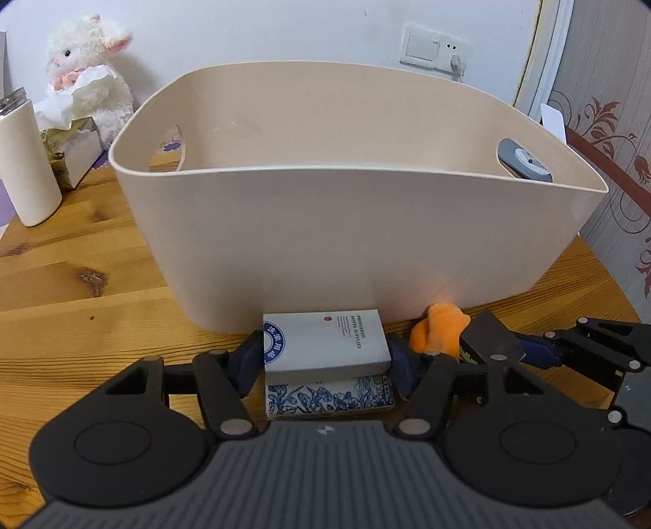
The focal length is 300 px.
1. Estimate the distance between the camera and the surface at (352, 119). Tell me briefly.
Around 27.6 cm.
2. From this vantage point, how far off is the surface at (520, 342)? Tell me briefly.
Depth: 15.5 cm.
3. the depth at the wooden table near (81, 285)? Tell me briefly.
Roughly 18.7 cm.
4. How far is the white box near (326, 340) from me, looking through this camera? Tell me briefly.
Somewhere near 13.6 cm.
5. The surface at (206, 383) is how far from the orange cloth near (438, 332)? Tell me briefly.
They're about 12.4 cm apart.
